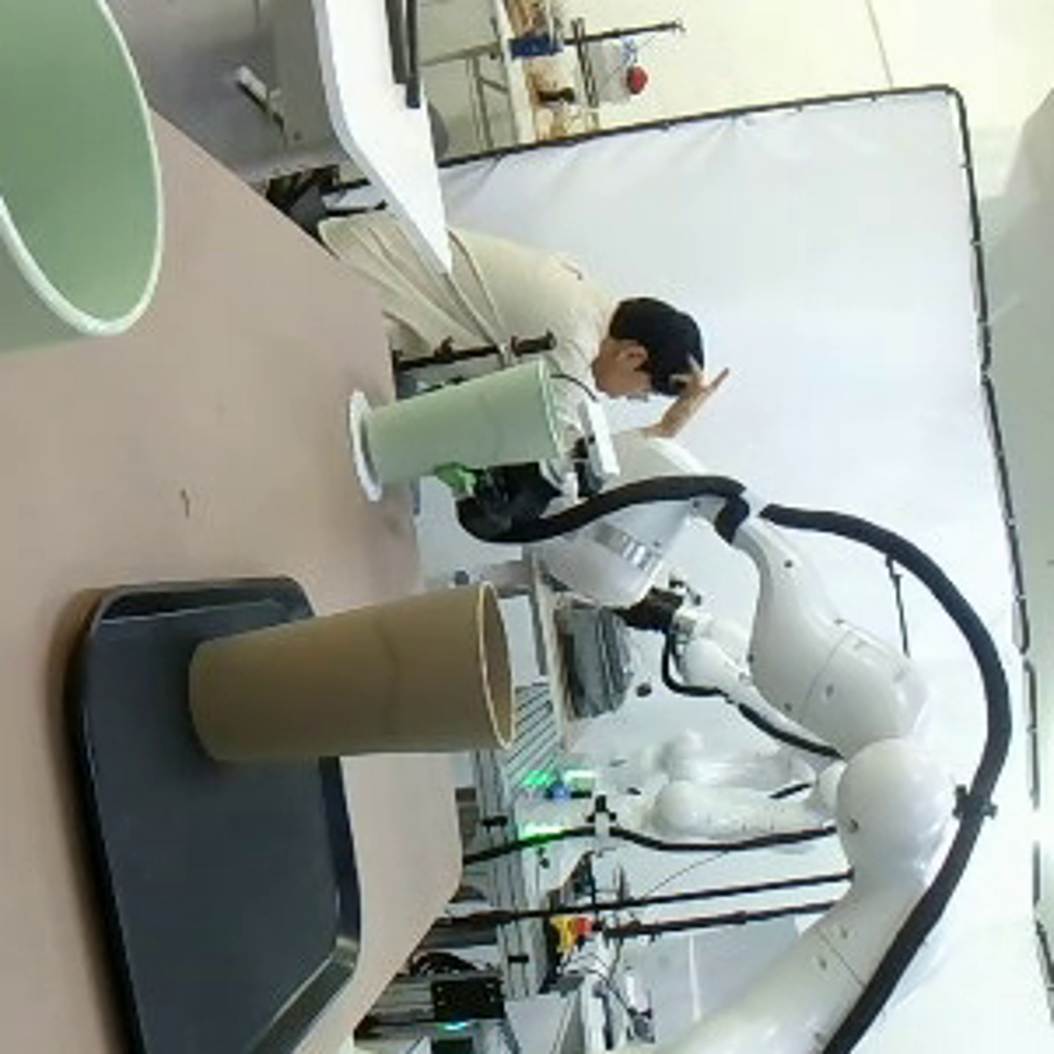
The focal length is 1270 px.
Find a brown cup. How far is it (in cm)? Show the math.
Pixel: (407, 674)
Endpoints: (344, 614), (356, 754)
Span in pixels = √((356 - 344)² + (754 - 614)²) = 141 px
Actual span ≈ 6.9 cm
Distance = focal length × actual span / span in pixels = 1270 × 6.9 / 141 = 62.1 cm
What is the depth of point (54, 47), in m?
0.25
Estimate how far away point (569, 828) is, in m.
2.44
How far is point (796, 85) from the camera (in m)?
3.82
